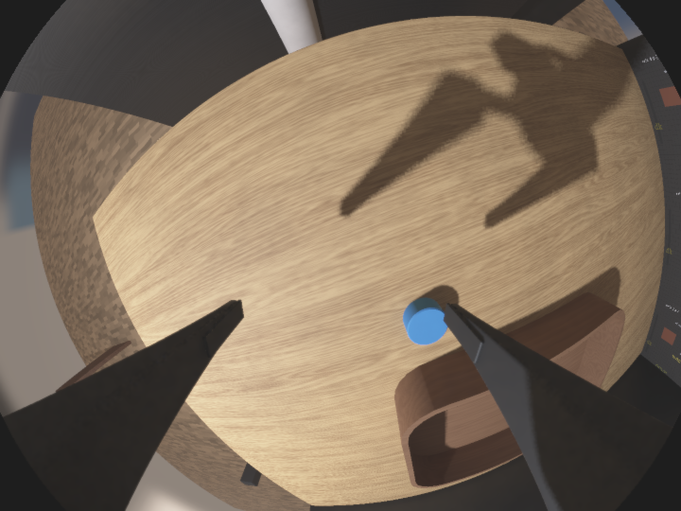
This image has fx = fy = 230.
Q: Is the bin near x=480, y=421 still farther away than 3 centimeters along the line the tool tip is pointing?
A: yes
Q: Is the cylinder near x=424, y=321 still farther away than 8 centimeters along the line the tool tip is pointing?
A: no
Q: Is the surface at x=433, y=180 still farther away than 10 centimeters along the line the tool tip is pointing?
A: no
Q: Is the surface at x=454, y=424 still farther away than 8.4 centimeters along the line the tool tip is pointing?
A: no
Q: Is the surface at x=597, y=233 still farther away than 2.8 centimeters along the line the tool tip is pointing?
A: yes
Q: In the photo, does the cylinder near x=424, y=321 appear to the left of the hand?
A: no
